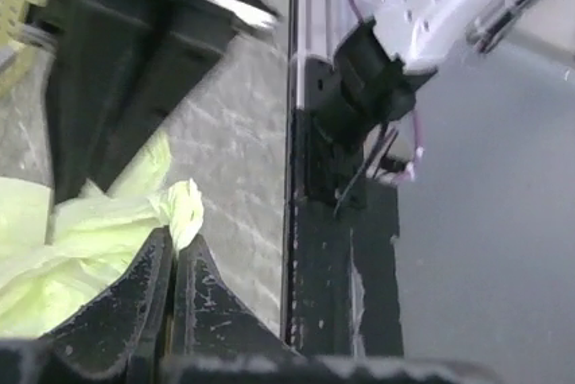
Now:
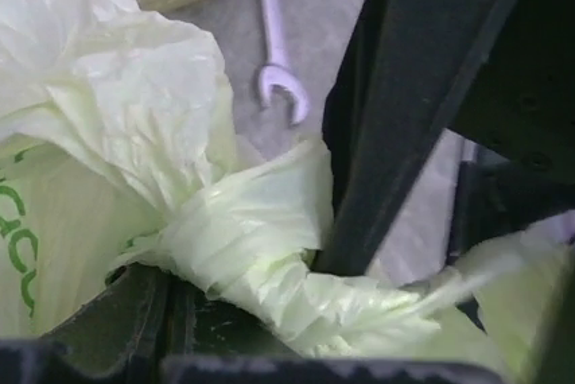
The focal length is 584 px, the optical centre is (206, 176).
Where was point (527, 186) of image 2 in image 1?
[339, 116]
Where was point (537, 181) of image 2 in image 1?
[345, 109]
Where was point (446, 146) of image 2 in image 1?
[272, 104]
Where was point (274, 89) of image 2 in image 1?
hidden
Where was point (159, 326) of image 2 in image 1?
on the gripper
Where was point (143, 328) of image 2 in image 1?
on the gripper
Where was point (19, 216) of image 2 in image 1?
out of view
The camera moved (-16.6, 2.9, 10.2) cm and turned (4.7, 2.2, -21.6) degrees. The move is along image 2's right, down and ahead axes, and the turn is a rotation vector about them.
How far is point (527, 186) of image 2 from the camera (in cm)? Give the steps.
Match in image 1: (339, 116)
Lens distortion: small
With the camera's turn undone = (339, 116) rotated by (-4.7, -2.2, 21.6) degrees = (320, 212)
Shift in x = 320 - 527 = -207 px
Pixels from centre = 320 - 206 = 114 px
Depth = (focal length * move right - pixels from centre * move ahead) / shift = (584 * (-16.6) - 114 * 10.2) / (-207) = (-9694.4 - 1162.8) / (-207) = -10857.2 / (-207) = 52.5 cm
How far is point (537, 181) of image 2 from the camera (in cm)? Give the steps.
Match in image 1: (345, 109)
Lens distortion: small
With the camera's turn undone = (345, 109) rotated by (-4.7, -2.2, 21.6) degrees = (328, 207)
Shift in x = 328 - 537 = -209 px
Pixels from centre = 328 - 206 = 122 px
Depth = (focal length * move right - pixels from centre * move ahead) / shift = (584 * (-16.6) - 122 * 10.2) / (-209) = (-9694.4 - 1244.4) / (-209) = -10938.8 / (-209) = 52.3 cm
